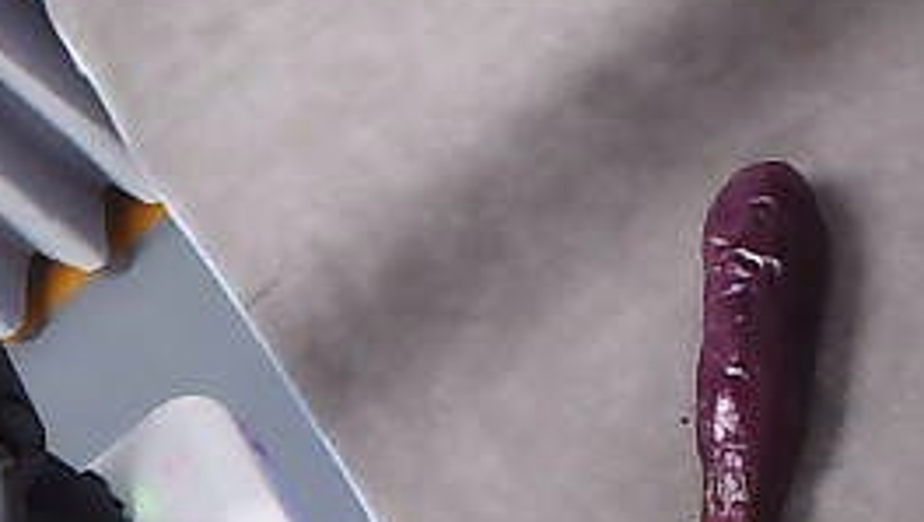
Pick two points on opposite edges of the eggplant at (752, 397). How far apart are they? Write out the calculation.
Physical span ≈ 3.9 cm
Opposite edges: (698, 395), (810, 400)
Span in the image = √((810 − 698)² + (400 − 395)²) = 112 px
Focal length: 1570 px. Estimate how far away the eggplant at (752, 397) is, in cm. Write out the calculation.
Depth = focal length × physical span ÷ span in the image = 1570 × 3.9 ÷ 112 = 54.7 cm
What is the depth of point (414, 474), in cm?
60.2
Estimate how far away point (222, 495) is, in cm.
63.9
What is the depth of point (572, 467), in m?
0.573
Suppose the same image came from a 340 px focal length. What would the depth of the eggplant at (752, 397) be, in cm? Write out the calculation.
Depth = focal length × physical span ÷ span in the image = 340 × 3.9 ÷ 112 = 11.8 cm
